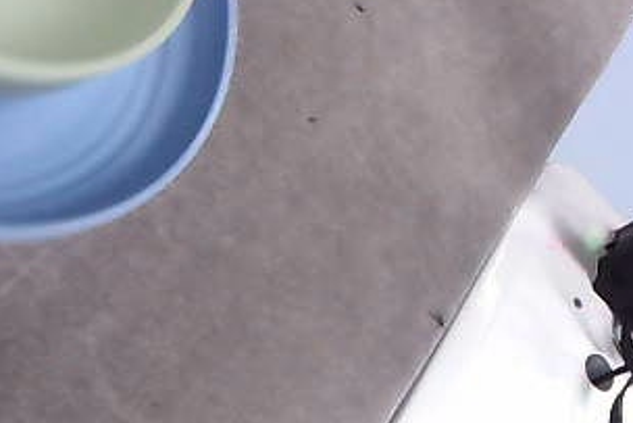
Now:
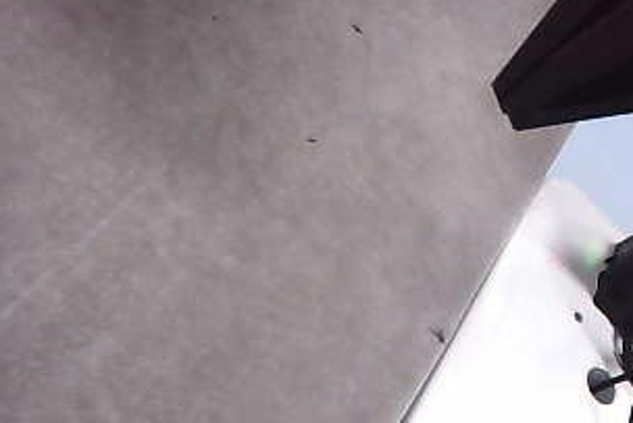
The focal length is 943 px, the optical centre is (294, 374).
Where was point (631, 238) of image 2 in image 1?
[632, 224]
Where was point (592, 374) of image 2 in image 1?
[591, 361]
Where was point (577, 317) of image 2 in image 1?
[577, 304]
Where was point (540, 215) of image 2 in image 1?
[541, 199]
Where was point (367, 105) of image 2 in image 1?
[369, 86]
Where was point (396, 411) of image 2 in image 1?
[395, 395]
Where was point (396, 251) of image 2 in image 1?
[397, 233]
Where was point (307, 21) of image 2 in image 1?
[309, 0]
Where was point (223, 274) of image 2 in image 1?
[223, 254]
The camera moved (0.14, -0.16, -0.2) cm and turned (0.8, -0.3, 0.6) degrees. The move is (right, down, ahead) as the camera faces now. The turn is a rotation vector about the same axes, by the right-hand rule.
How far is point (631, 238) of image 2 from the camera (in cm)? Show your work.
In image 1: (632, 224)
Lens distortion: small
Without the rotation = (632, 224) rotated by (-0.8, 0.3, -0.6) degrees = (635, 234)
Shift in x = 635 - 631 = 4 px, too small to triangulate
Estimated depth ≈ 51.8 cm
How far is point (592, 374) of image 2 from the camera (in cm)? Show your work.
In image 1: (591, 361)
Lens distortion: small
Without the rotation = (591, 361) rotated by (-0.8, 0.3, -0.6) degrees = (596, 371)
Shift in x = 596 - 592 = 4 px, too small to triangulate
Estimated depth ≈ 48.3 cm
